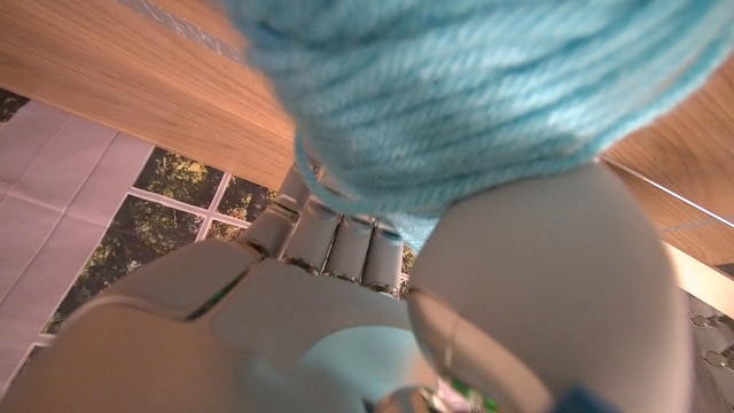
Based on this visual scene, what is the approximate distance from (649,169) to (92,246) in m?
0.745

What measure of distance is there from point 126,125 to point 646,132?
68.0cm

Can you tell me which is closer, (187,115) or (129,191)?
(187,115)

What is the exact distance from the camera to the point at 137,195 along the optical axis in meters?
0.402

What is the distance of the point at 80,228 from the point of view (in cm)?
36.1

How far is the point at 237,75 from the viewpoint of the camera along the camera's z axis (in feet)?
0.927

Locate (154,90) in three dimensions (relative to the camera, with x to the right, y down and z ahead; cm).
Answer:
(-27.3, -14.6, 32.1)

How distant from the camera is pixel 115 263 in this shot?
0.366 m

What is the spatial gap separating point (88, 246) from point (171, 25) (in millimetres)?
315

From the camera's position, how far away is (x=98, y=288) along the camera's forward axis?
349 millimetres

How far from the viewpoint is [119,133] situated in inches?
16.30

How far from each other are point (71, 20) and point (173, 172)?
0.215 metres

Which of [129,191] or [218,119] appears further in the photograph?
[129,191]

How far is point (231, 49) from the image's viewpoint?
257 millimetres

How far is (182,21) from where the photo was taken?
0.240 metres

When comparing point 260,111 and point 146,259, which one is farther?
point 146,259

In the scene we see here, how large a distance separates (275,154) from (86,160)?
0.929 ft

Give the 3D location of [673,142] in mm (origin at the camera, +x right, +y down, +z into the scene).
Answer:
(327, -72, 276)

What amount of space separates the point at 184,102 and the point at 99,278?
25.6cm

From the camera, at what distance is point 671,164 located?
301mm

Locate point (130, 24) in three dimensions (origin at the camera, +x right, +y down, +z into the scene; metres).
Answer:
(-0.237, -0.173, 0.250)
